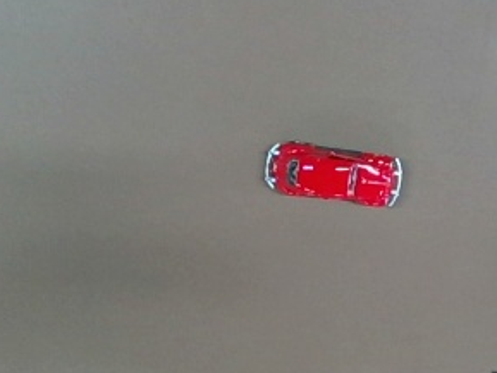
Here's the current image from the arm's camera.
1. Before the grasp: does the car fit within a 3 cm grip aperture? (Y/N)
N
